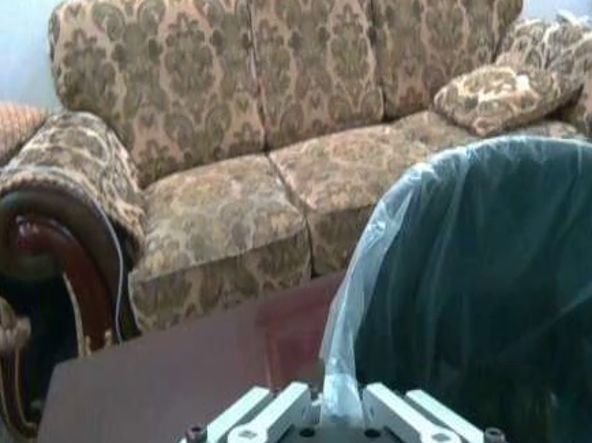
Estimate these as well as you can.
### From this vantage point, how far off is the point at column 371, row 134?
Close to 179.7 cm.

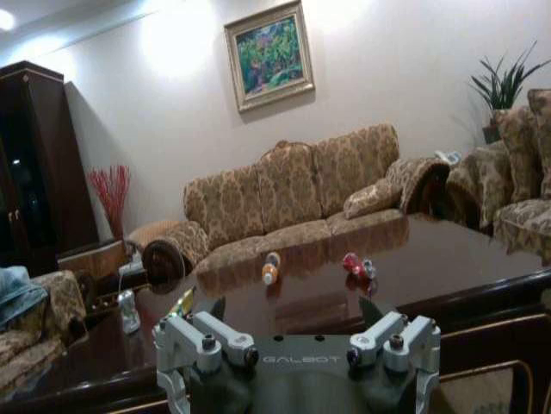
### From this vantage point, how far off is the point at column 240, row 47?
Close to 282.2 cm.

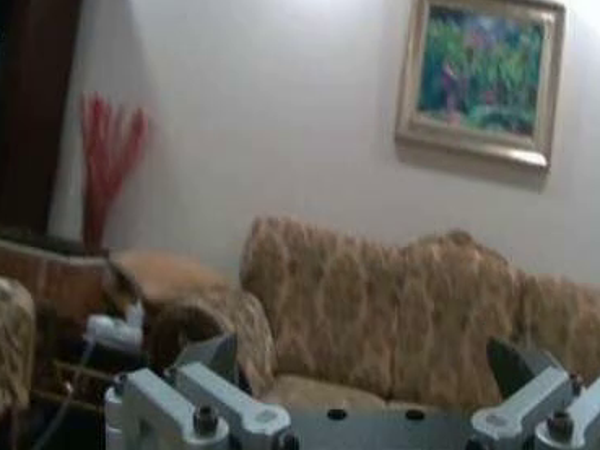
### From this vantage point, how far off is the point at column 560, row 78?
Close to 259.3 cm.

